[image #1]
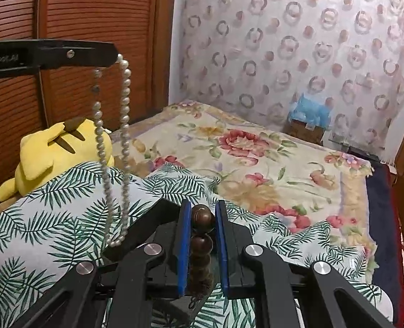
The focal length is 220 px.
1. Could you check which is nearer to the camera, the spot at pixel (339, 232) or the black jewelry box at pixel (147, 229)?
the black jewelry box at pixel (147, 229)
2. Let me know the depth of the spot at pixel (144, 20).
104.6 centimetres
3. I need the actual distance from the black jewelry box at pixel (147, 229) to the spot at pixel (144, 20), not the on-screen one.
120.5 centimetres
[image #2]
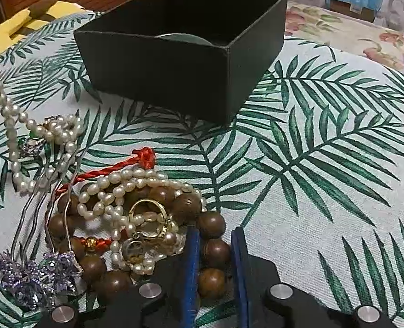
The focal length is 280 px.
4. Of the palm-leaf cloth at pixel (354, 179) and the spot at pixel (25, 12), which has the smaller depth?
the palm-leaf cloth at pixel (354, 179)
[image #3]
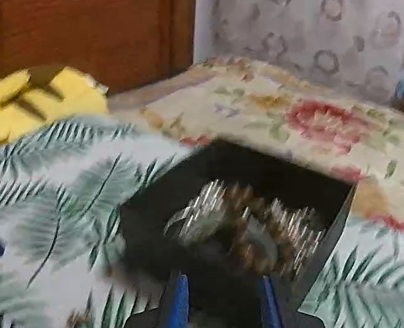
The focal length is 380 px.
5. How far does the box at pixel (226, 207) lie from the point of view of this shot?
29.5 centimetres
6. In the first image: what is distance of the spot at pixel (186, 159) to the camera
100.4 centimetres
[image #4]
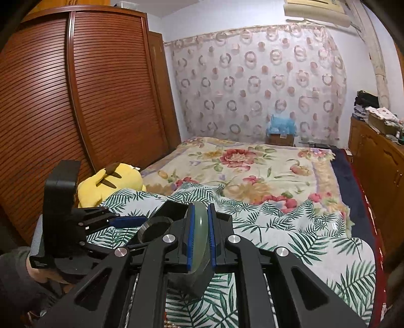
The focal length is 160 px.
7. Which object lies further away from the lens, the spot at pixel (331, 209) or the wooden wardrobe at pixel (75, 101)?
the wooden wardrobe at pixel (75, 101)
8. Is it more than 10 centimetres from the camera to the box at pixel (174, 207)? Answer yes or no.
yes
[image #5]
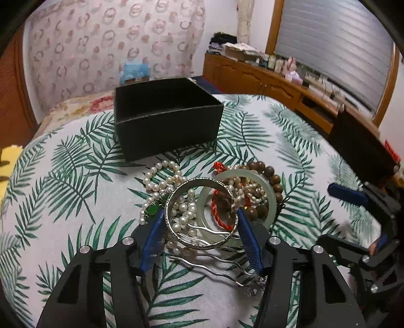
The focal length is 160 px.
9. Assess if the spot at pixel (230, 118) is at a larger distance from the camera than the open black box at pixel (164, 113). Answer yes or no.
yes
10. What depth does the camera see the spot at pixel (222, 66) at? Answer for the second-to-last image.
165.0 centimetres
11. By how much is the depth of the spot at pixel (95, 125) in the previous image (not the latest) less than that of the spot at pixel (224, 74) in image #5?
85.5 centimetres
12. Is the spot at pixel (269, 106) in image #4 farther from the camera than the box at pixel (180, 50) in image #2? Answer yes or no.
yes
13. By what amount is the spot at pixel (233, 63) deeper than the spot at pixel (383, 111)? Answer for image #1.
52.4 centimetres
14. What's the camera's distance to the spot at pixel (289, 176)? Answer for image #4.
82.1 centimetres
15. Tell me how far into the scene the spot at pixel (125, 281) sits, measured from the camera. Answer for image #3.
26.1 centimetres
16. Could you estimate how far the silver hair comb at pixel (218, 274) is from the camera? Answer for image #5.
10.8 centimetres
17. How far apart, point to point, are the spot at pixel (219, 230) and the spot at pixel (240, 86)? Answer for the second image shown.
9.7 centimetres
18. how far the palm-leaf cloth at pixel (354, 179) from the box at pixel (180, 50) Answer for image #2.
12.4 centimetres
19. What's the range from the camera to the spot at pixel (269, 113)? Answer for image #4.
171.7 centimetres
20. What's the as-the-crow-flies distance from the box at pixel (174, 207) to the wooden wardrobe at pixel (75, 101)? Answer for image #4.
88.2 centimetres
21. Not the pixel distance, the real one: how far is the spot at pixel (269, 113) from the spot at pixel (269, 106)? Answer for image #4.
8.5 centimetres
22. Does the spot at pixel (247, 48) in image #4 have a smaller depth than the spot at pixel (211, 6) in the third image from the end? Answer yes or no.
yes
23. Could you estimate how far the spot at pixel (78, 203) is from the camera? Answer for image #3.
33.9 centimetres
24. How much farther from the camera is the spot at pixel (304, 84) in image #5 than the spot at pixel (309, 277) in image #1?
106.0 centimetres
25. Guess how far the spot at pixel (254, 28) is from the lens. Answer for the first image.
166.3 centimetres
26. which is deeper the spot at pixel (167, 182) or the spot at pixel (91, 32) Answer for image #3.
the spot at pixel (91, 32)
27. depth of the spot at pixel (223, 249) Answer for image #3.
27.7 centimetres
